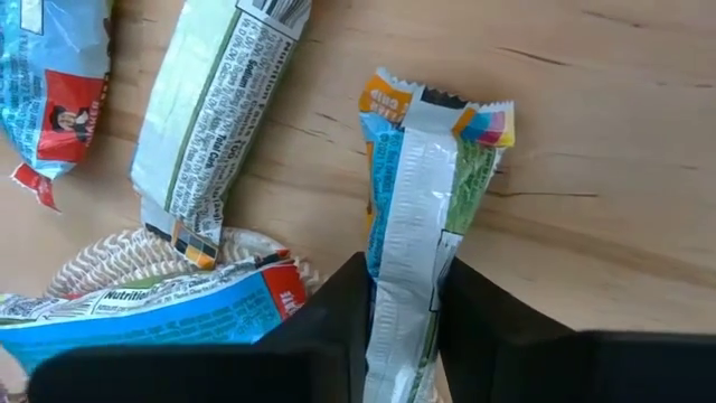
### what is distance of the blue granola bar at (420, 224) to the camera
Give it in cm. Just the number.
8.9

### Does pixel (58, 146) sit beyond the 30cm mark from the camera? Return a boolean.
false

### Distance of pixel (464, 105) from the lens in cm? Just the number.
8.9

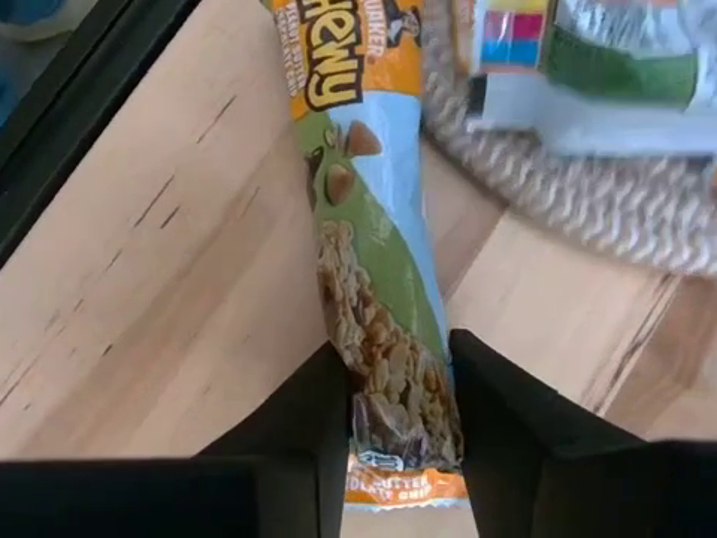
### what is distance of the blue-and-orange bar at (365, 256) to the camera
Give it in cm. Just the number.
9.5

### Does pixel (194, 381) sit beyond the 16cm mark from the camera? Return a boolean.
false

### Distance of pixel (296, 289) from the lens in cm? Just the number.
11.6

